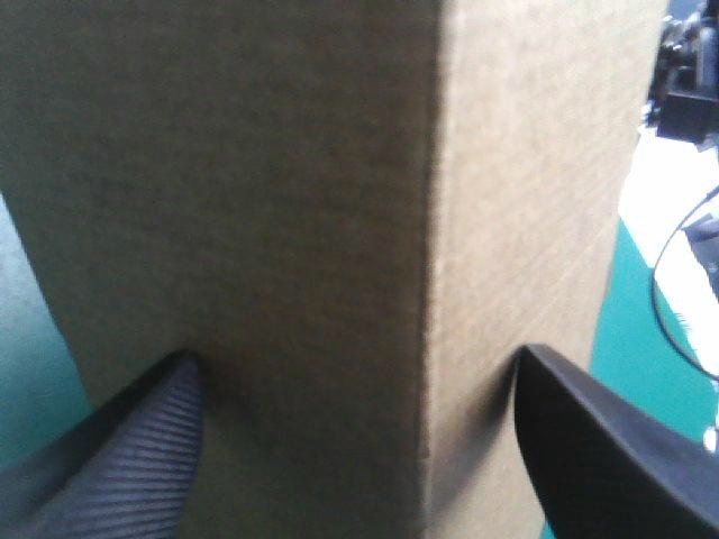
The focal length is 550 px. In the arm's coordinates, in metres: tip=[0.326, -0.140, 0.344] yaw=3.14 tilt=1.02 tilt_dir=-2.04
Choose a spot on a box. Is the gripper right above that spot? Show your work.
Box: at (338, 168)
Where the gripper would land: (362, 387)
Error right in the picture ≈ -0.036 m
Error up in the picture ≈ 0.017 m
Picture right, in the arm's axes = (cos(yaw), sin(yaw)) = (cos(3.14), sin(3.14)) = (-1.000, 0.002)
Picture up, in the arm's axes = (-sin(yaw), cos(yaw)) = (-0.002, -1.000)
Move = error right * picture right + error up * picture up = -0.036 * (-1.000, 0.002) + 0.017 * (-0.002, -1.000) = (0.036, -0.017) m
Target = tip + move = (0.326, -0.140) + (0.036, -0.017) = (0.362, -0.157) m
Length of the move = sqrt(0.036^2 + (-0.017)^2) = 0.040 m
Lined up (within 0.02 m)? 0.040 >= 0.02, so no
